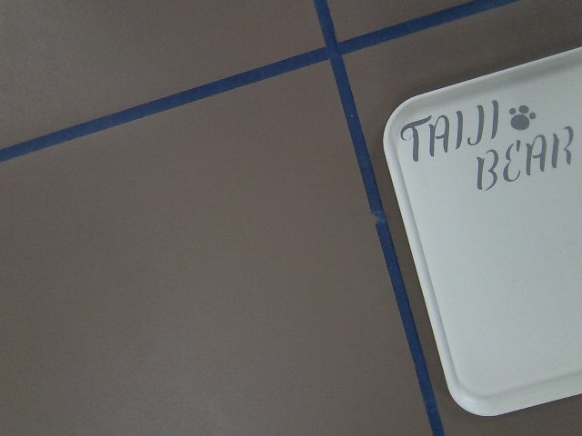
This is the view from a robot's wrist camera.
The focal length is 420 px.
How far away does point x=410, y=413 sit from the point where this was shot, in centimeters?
35.9
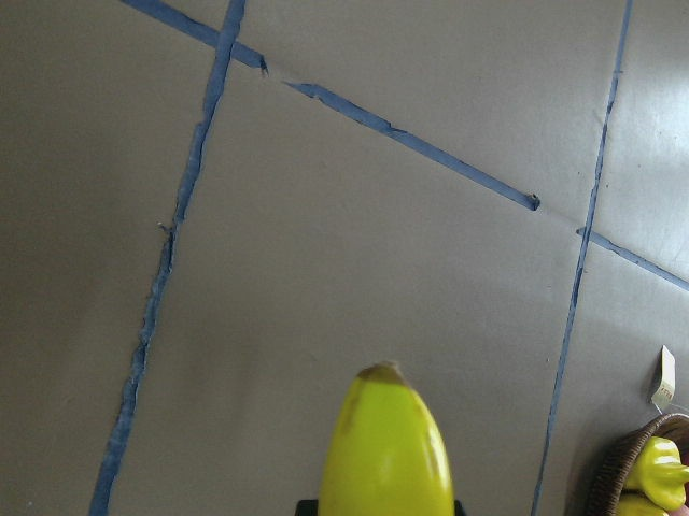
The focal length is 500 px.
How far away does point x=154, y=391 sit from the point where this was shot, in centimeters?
27.0
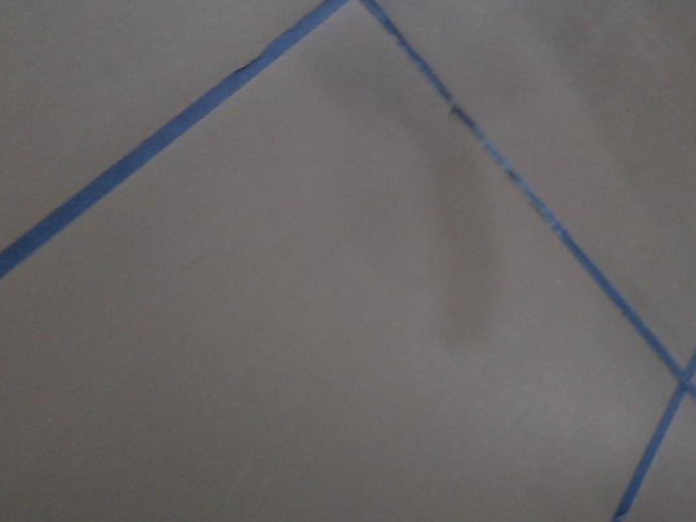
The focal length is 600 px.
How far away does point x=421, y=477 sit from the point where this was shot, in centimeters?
36.1
